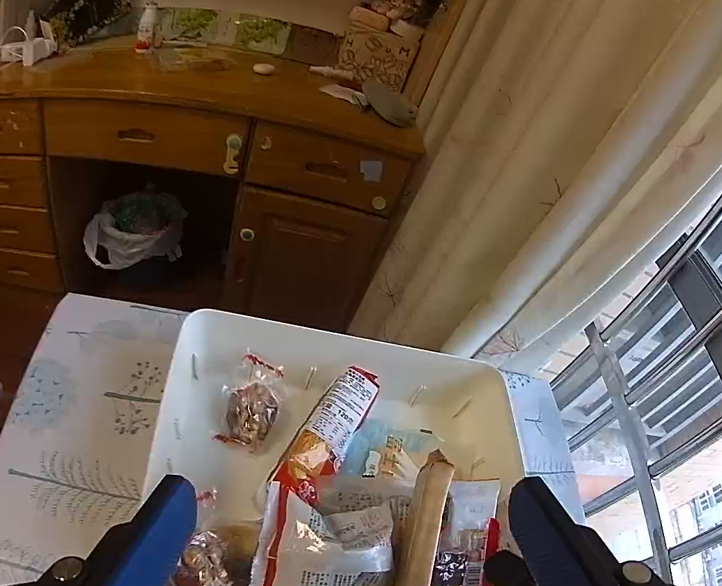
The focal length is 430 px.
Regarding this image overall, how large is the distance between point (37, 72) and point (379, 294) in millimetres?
989

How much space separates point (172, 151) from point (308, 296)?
1.637ft

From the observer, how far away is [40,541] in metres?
0.234

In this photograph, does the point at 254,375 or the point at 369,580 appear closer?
the point at 369,580

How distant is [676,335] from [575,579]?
121.4 cm

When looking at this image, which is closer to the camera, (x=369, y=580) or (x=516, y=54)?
(x=369, y=580)

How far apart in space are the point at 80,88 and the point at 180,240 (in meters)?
0.687

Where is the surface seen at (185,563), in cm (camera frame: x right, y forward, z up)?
(-10.4, 19.9, -15.5)

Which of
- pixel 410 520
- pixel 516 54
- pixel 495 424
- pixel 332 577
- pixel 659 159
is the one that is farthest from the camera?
pixel 516 54

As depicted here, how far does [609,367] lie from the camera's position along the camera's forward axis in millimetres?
557

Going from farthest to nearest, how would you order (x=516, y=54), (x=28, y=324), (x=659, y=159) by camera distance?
1. (x=28, y=324)
2. (x=516, y=54)
3. (x=659, y=159)

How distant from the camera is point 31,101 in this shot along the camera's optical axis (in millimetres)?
657

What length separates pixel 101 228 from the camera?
1.066 meters

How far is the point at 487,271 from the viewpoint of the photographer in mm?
478

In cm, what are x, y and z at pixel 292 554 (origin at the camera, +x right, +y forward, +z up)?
(-4.3, 22.9, -16.1)

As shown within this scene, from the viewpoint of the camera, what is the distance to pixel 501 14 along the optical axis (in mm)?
603

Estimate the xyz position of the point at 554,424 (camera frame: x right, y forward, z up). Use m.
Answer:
(0.262, 0.514, -0.167)

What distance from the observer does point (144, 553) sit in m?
0.074

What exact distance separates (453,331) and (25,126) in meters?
0.978

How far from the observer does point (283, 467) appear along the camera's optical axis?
1.002ft

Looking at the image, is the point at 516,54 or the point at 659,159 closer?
the point at 659,159

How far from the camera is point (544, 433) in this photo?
1.634 ft

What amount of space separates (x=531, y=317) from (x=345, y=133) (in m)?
0.527
